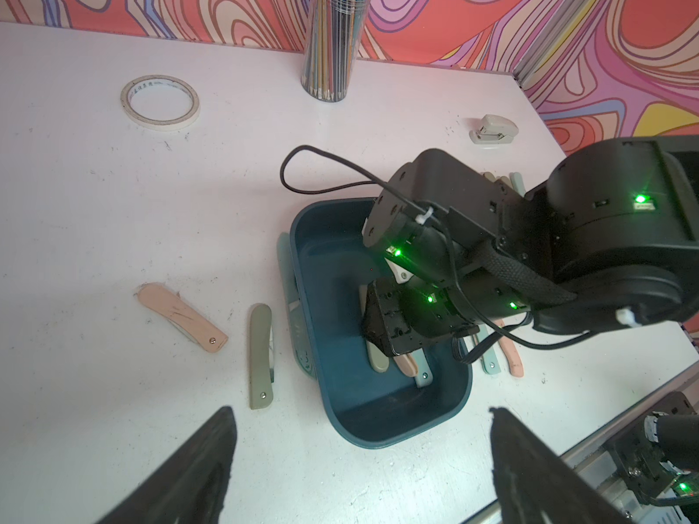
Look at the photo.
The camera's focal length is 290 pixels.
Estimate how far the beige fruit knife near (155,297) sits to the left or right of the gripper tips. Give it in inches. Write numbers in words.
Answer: Eight inches to the left
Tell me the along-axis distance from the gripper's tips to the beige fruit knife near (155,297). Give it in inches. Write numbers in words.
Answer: Eight inches
